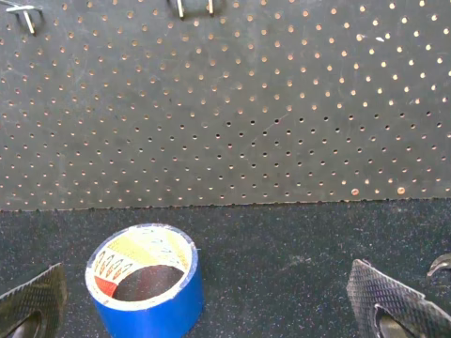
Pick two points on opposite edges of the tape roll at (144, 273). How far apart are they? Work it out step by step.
Actual size ≈ 8.8 cm
Edges: (85, 280), (200, 280)
Size in pixels = 200 - 85 = 115 px
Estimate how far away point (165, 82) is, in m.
0.321
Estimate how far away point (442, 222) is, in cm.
31.7
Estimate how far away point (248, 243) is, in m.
0.319
